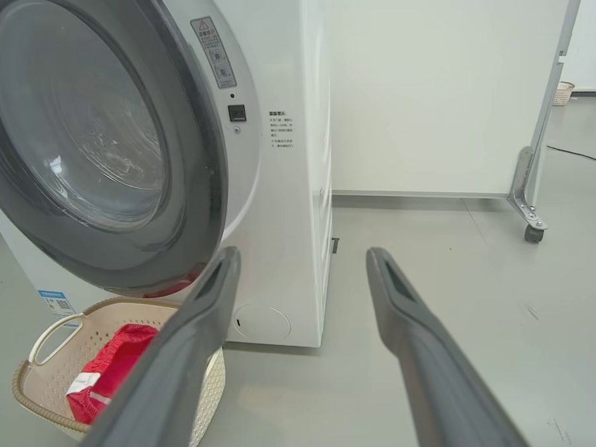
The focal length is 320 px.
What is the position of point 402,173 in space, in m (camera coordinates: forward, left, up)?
(1.026, -0.327, 0.156)

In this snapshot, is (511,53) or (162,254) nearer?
(162,254)

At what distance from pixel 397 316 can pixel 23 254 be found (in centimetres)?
73.1

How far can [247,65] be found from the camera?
14.48 inches

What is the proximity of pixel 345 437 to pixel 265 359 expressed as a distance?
0.643 ft

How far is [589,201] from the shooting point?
42.60 inches

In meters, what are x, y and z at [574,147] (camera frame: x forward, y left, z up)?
(1.513, -1.293, 0.356)

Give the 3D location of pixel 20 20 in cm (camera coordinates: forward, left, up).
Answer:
(37.7, 34.3, 25.2)

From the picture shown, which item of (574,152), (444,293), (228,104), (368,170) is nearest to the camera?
(228,104)

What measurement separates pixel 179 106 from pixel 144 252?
0.779 ft

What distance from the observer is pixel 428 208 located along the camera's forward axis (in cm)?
109.7

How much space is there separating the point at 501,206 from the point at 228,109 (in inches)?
40.28

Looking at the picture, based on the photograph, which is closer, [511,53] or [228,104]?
[228,104]

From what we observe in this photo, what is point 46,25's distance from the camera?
0.388m

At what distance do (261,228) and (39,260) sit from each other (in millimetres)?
445

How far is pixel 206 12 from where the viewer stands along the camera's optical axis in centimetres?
34.6

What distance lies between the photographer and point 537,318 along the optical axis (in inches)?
26.47

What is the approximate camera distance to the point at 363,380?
56.8 cm

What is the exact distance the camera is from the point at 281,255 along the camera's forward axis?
1.612 ft

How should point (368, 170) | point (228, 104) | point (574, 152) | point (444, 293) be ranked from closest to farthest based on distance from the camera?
point (228, 104)
point (444, 293)
point (368, 170)
point (574, 152)

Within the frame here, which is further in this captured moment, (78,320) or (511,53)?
(511,53)

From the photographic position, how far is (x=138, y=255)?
1.503 ft

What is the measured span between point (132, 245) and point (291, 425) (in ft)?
1.211
